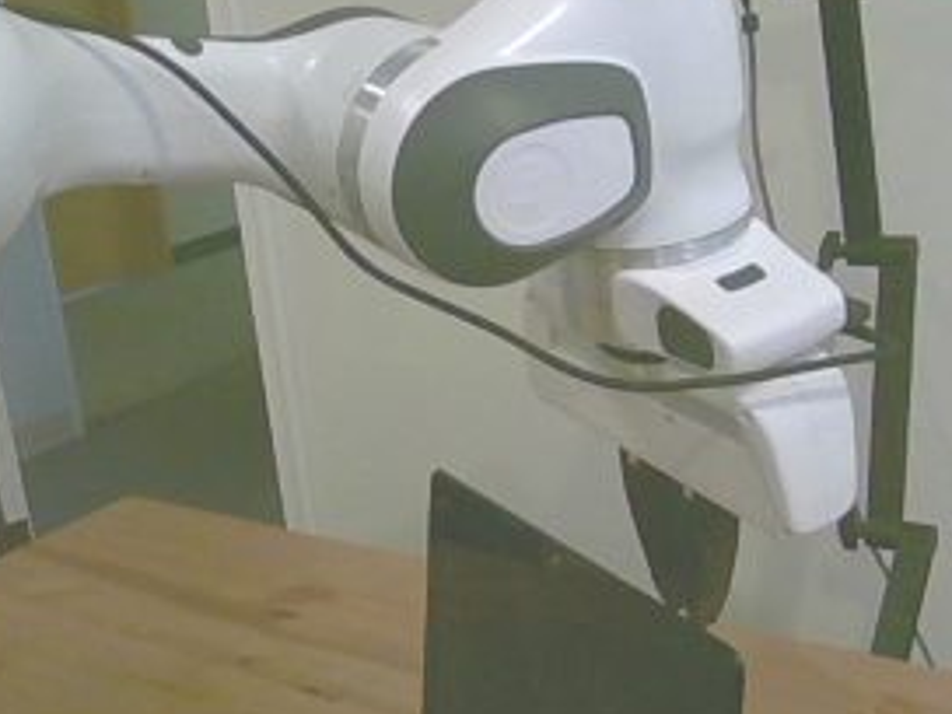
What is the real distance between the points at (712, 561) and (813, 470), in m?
0.112
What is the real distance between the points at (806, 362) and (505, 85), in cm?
17.3
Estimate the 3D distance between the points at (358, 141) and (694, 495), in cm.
24.1
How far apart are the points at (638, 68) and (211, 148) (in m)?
0.179
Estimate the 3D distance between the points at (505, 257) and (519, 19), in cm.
9.0
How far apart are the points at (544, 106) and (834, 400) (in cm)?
17.5
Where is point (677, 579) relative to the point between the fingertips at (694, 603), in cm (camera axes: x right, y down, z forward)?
-0.8, -1.2, 0.5
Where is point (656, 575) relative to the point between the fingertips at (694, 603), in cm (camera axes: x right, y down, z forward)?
-1.9, -1.4, 0.2
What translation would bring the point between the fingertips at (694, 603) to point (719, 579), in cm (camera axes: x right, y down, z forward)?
0.4, -1.8, -3.2
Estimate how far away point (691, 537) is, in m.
0.658
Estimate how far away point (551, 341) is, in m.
0.696
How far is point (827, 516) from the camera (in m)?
0.569
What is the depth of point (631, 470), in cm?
68.5
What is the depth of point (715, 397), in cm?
59.0
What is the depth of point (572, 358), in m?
0.683
